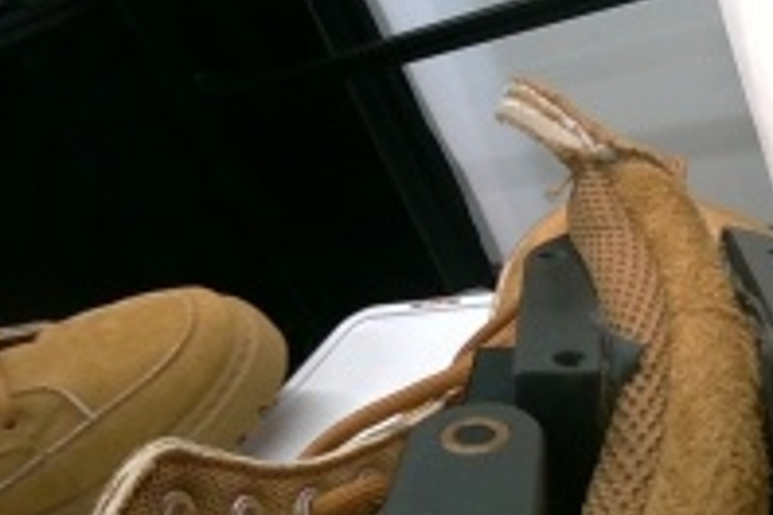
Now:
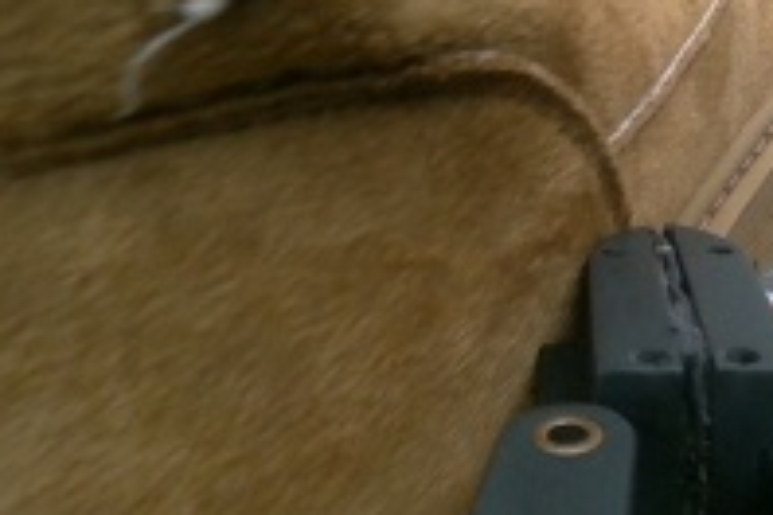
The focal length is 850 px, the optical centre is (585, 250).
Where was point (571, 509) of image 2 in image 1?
on the gripper
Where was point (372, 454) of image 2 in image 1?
out of view
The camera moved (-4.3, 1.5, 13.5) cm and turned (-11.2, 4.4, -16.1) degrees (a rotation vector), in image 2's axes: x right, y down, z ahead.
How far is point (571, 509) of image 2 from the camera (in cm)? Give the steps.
Match in image 1: it moves with the camera, so can't triangulate
Estimated depth ≈ 6.3 cm
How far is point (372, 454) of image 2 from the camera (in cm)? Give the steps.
Match in image 1: out of view, so can't triangulate
Estimated depth ≈ 9.2 cm
